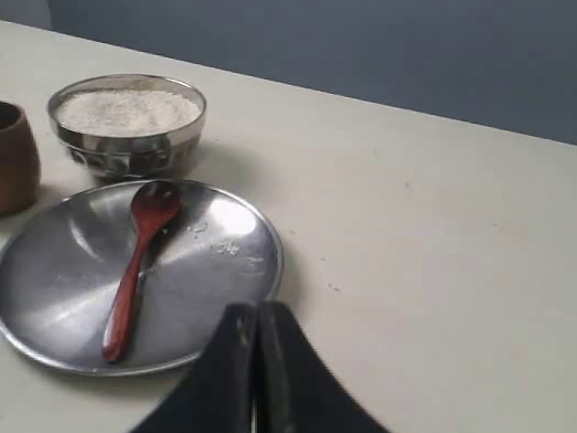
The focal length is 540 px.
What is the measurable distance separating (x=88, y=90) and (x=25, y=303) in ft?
0.795

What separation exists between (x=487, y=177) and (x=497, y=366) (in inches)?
9.70

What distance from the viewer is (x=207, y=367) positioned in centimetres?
8.8

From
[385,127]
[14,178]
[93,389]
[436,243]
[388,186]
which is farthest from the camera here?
[385,127]

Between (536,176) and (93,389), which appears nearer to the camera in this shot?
(93,389)

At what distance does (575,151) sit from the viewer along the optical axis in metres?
0.612

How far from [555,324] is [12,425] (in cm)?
34.8

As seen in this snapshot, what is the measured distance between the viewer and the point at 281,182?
1.684 ft

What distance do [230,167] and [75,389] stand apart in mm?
271

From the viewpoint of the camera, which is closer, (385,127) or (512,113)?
(385,127)

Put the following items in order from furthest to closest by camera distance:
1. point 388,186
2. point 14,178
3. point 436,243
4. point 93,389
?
point 388,186
point 436,243
point 14,178
point 93,389

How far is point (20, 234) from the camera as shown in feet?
1.297

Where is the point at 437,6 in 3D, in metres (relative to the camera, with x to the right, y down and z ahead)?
(0.211, -0.298, 0.777)

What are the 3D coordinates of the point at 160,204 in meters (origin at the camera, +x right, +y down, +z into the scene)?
(-0.104, -0.009, 0.438)

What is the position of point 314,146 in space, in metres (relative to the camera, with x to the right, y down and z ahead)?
(0.028, -0.075, 0.578)

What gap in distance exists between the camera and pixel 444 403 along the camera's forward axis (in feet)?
1.076

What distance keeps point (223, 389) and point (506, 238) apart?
43.2 cm

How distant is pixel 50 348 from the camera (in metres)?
0.326

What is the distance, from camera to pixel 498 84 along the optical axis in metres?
0.808

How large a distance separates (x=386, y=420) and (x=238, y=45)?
0.754 m

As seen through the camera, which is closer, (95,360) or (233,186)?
(95,360)

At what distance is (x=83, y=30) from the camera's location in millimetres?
1133

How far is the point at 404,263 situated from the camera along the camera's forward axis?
1.413 feet
